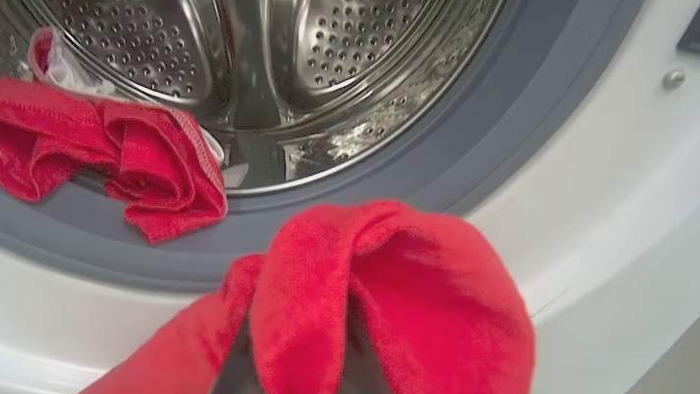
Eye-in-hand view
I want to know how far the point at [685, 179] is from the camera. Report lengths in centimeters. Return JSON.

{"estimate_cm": 23.6}

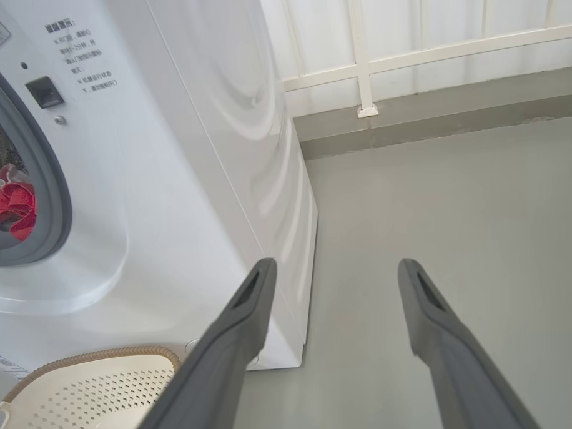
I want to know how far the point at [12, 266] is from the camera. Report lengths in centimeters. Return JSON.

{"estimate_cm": 43.2}

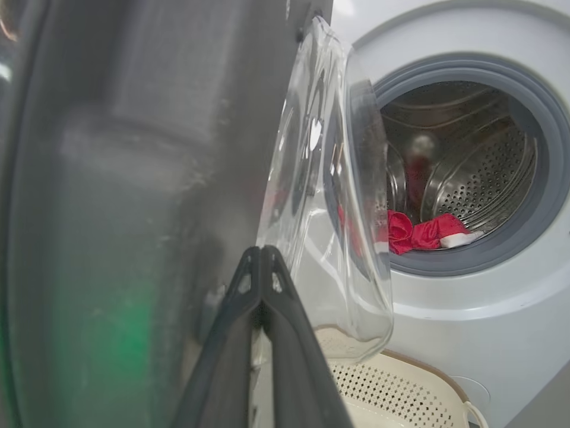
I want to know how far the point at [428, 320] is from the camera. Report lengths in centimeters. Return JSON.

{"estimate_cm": 52.5}

